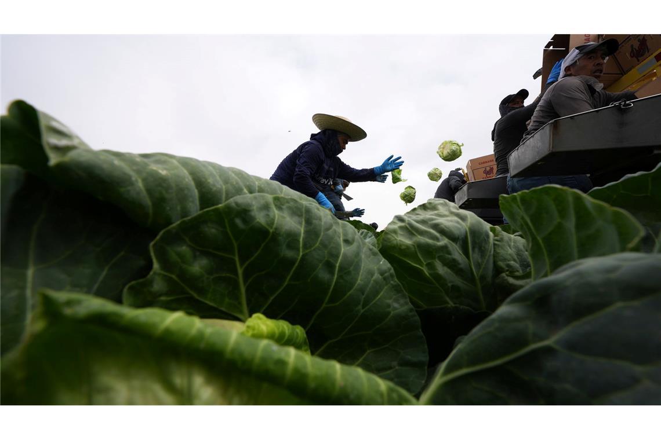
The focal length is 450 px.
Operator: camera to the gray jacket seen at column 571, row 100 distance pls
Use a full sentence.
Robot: Seen from the camera, the gray jacket seen at column 571, row 100 lies at a depth of 2.16 metres.
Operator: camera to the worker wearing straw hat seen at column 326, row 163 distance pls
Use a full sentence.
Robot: Seen from the camera, the worker wearing straw hat seen at column 326, row 163 lies at a depth of 3.52 metres.
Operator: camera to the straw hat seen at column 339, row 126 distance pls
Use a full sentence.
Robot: Seen from the camera, the straw hat seen at column 339, row 126 lies at a depth of 3.67 metres.
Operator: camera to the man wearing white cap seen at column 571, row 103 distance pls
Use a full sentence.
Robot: Seen from the camera, the man wearing white cap seen at column 571, row 103 lies at a depth of 2.16 metres.
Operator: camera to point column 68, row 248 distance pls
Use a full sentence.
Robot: Seen from the camera, point column 68, row 248 lies at a depth of 0.73 metres.
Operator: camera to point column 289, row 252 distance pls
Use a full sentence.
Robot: Seen from the camera, point column 289, row 252 lies at a depth of 0.81 metres.
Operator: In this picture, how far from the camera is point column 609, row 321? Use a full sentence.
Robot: By my estimate, point column 609, row 321 is 0.68 metres from the camera.
